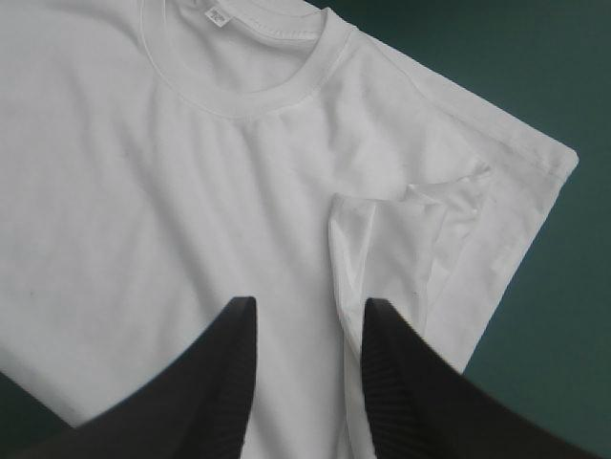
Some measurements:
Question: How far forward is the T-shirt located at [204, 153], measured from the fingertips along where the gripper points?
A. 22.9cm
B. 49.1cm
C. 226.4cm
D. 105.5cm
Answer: A.

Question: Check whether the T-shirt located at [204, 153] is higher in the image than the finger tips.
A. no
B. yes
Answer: B.

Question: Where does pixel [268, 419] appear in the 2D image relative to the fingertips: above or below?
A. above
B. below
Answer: B.

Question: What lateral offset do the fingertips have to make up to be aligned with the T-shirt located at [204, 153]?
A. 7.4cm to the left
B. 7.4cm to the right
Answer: A.

